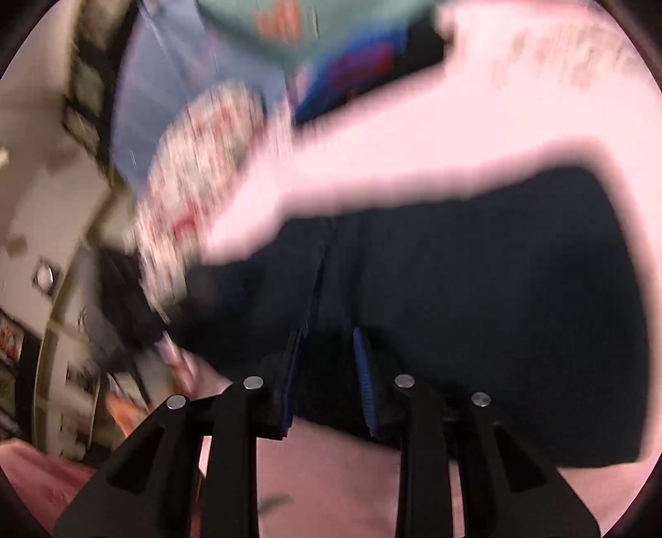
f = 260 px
**Can you tell if the pants at 476,298 is more than 0.21 m away from the camera?
1) No 2) Yes**
1

**in the picture how much farther away pixel 476,81 is than pixel 490,118
1) 0.014 m 2) 0.003 m 3) 0.007 m 4) 0.029 m**
4

**I'd like to know the distance between the pants at 476,298 and the floral pillow at 199,166.
1) 0.313 m 2) 0.608 m**
2

**Distance of the floral pillow at 199,166 from the lens?
1) 0.262 m 2) 0.510 m 3) 1.930 m 4) 0.992 m**
2

**distance from camera to pixel 130,260?
1) 0.318 m 2) 0.206 m**
2

**I want the depth gap: how far behind pixel 423,332 is pixel 327,292?
1) 0.033 m 2) 0.049 m 3) 0.022 m 4) 0.073 m**
2

**Please give distance of pixel 490,118 from pixel 476,81.
1) 0.049 m 2) 0.087 m**
2

**In this picture, how far from the camera is pixel 433,335?
1) 0.052 m 2) 0.024 m 3) 0.112 m 4) 0.243 m**
3

